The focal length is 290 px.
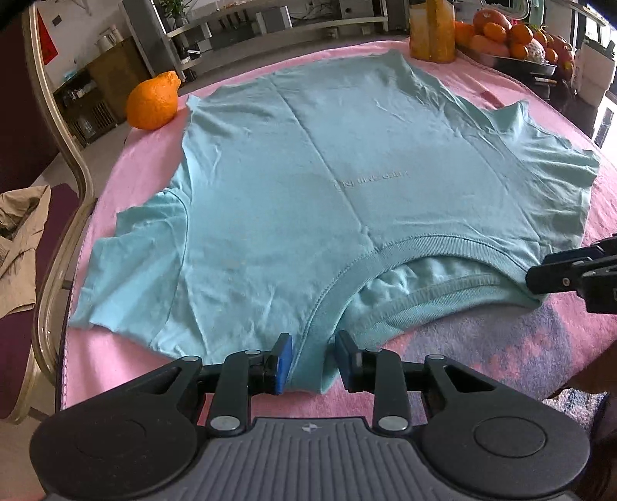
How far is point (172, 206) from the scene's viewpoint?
24.6cm

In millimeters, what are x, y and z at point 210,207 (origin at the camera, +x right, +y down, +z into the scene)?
(-90, -58, 241)

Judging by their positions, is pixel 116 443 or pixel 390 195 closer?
pixel 116 443

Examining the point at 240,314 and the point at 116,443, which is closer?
the point at 116,443

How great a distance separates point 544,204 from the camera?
0.18m

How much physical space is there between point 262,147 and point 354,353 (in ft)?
0.81

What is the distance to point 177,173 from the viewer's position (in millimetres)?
273

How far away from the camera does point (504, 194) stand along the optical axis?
0.19 meters

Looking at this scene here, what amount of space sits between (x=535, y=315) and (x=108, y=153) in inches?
81.97

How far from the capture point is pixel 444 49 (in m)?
0.34

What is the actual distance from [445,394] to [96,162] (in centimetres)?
209.7

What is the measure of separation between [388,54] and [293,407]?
1.766 ft

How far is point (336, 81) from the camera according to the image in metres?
0.35

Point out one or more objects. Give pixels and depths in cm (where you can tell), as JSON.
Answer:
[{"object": "chair", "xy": [49, 161]}, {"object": "orange fruit", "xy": [154, 100], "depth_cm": 34.5}, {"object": "collar", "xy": [405, 285], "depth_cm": 17.1}, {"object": "yellow-filled jar", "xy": [432, 31]}, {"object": "pink cloth-covered table", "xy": [146, 153], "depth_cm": 35.3}, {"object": "teal T-shirt", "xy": [347, 184], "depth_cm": 22.5}]

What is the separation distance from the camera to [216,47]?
1.54 m

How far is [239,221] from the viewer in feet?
0.74

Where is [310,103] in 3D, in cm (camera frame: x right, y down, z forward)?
(-0.2, -21.4, 31.8)
